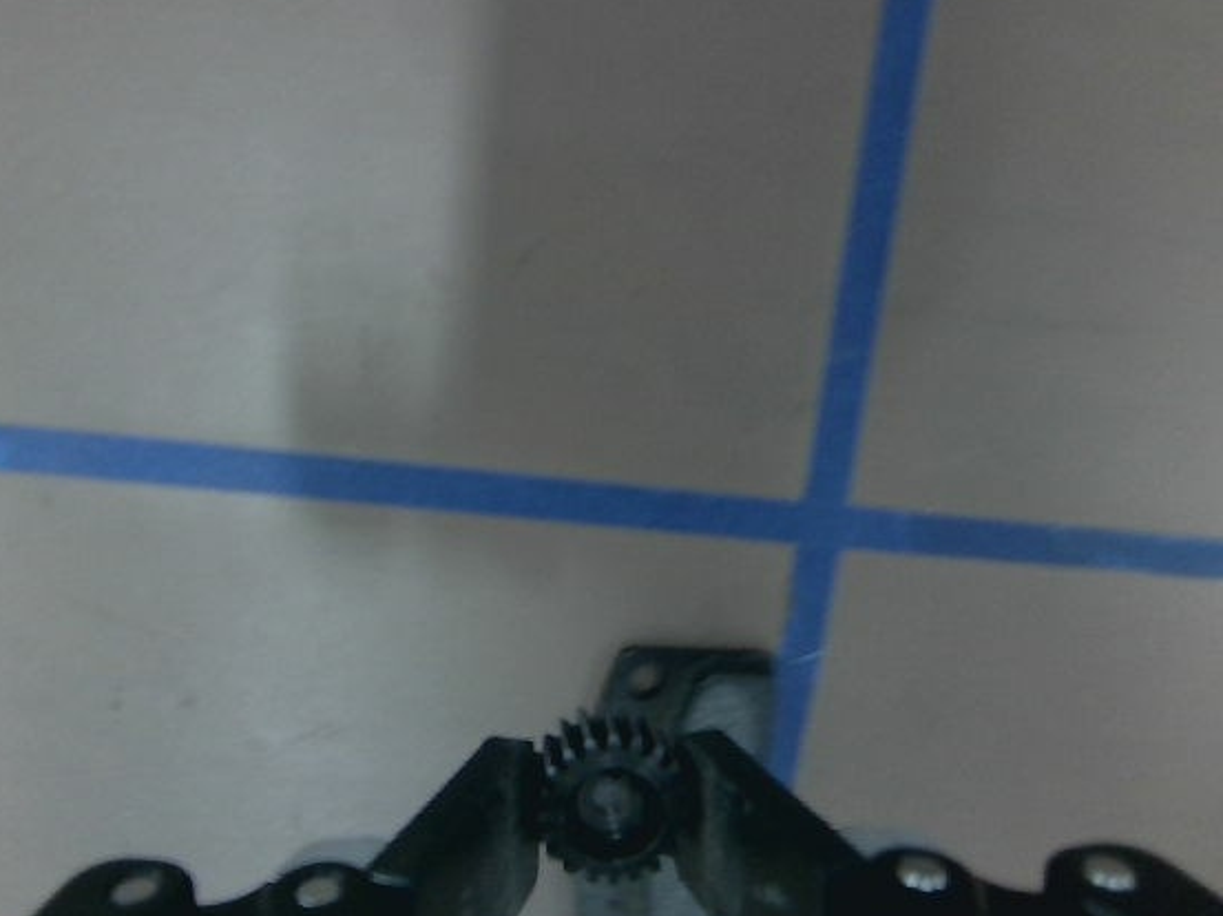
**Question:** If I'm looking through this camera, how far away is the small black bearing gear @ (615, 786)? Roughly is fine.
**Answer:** 14 centimetres.

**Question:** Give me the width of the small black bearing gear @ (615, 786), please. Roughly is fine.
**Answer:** 2 centimetres.

